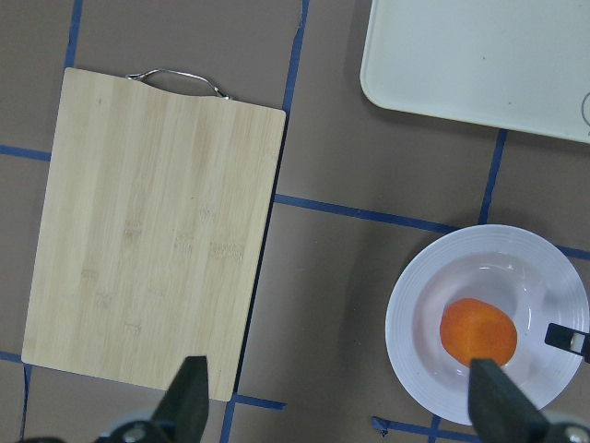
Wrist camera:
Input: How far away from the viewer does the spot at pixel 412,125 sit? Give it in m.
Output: It's about 0.475m away.
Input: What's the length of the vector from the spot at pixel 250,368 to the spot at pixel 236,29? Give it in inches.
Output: Close to 15.1in.
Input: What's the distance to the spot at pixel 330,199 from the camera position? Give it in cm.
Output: Its depth is about 48.2cm.
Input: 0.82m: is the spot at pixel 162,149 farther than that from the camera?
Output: no
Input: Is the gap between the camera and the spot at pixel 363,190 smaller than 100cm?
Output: yes
